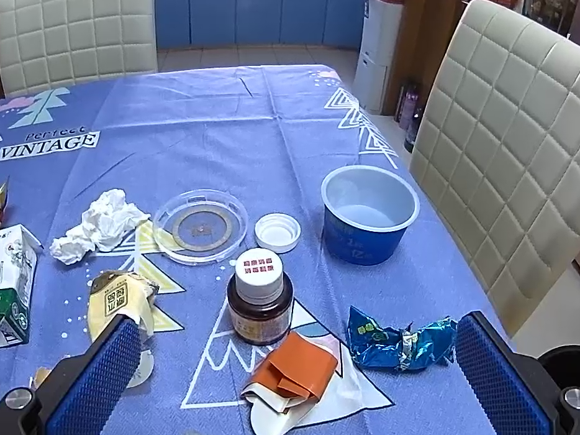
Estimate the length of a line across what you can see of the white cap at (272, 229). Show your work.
Real span ≈ 4.2 cm
Edges: (254, 223), (298, 239)
Apparent span = √((298 - 254)² + (239 - 223)²) = 47 px
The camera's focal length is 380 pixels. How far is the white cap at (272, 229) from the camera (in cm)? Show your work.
Depth = focal length × real span / apparent span = 380 × 4.2 / 47 = 34.0 cm
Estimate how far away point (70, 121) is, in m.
0.49
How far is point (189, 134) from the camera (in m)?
0.47
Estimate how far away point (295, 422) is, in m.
0.22
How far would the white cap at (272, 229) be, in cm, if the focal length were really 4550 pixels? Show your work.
Depth = focal length × real span / apparent span = 4550 × 4.2 / 47 = 406.6 cm
